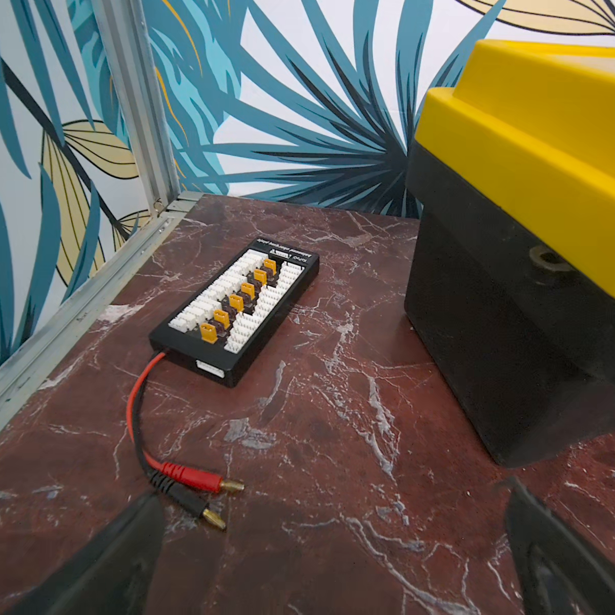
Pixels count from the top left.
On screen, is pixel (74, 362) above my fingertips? Yes.
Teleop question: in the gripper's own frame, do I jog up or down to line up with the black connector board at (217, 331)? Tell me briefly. It's down in the gripper's frame.
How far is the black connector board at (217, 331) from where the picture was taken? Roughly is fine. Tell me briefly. Roughly 25 centimetres.
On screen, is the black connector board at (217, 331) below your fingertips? No.
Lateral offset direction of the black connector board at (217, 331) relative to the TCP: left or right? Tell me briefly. Left!
